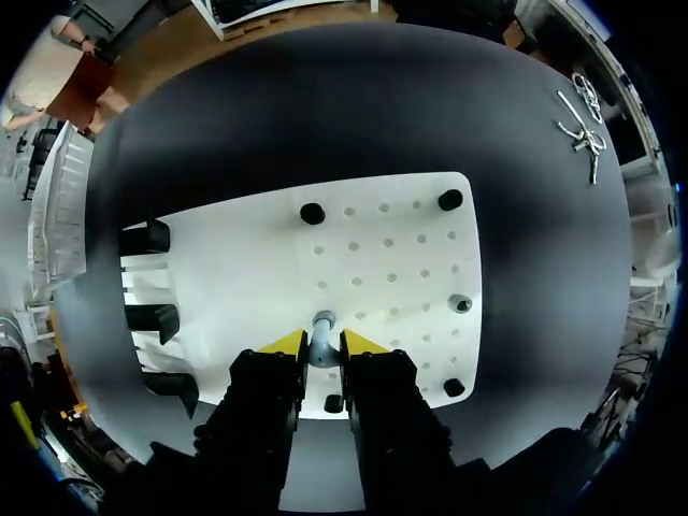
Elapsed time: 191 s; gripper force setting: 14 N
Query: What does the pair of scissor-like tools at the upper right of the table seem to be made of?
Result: They seem to be made of shiny metal.
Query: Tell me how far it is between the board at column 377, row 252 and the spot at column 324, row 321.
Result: Around 4.9 cm
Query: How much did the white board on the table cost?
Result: The photo cannot tell.
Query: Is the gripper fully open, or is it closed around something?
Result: The gripper is closed around a small greyish object.
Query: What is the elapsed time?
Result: The elapsed time is 191 s.
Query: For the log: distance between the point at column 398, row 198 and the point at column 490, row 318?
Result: Around 10.5 cm
